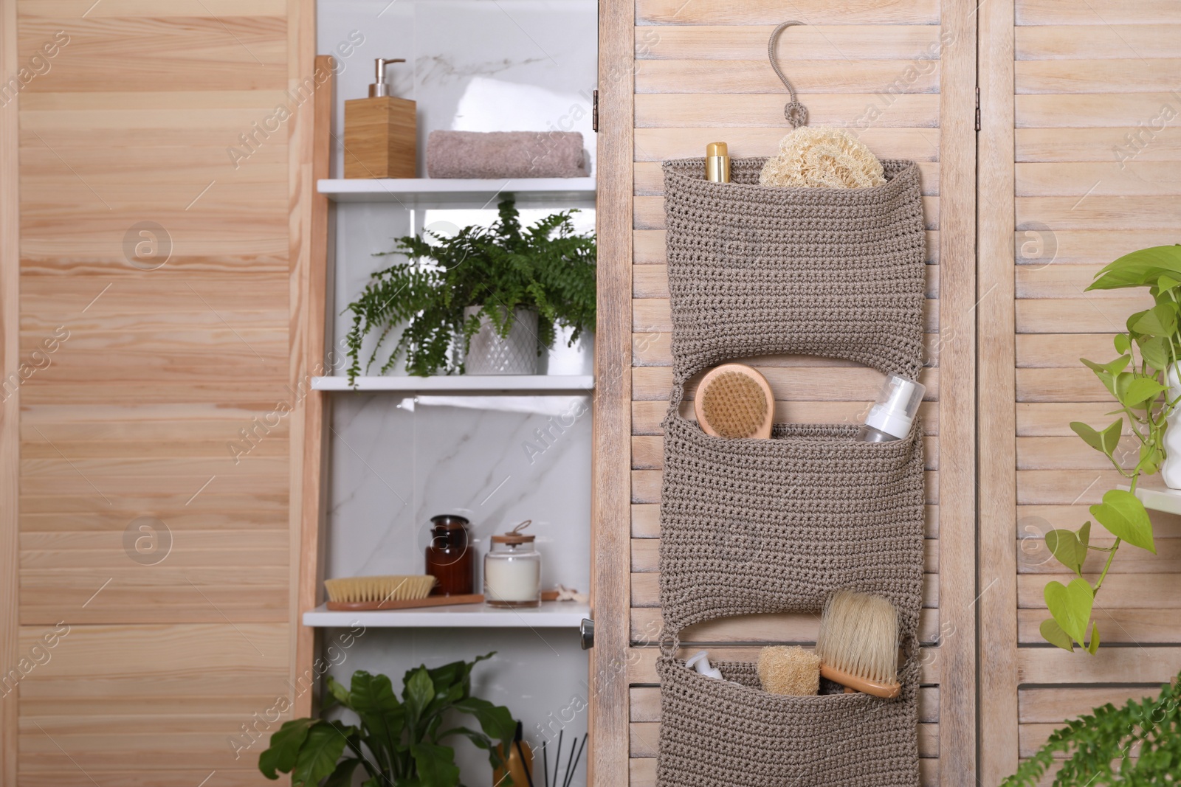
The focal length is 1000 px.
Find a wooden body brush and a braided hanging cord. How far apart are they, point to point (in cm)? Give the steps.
Wooden body brush: at (860, 643), depth: about 101.0 cm
Braided hanging cord: at (793, 105), depth: about 106.3 cm
Gap across the image: about 56.1 cm
Depth gap = 106.3 - 101.0 = 5.3 cm
Straight-line distance = sqrt(gap across the image^2 + depth gap^2) = sqrt(56.1^2 + 5.3^2) = 56.3 cm
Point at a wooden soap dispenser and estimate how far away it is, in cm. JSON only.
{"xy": [381, 132], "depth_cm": 129.5}
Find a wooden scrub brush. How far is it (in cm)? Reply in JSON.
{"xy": [387, 592], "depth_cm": 129.1}
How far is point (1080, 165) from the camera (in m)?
1.072
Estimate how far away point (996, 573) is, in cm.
105.9
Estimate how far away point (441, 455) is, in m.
1.385
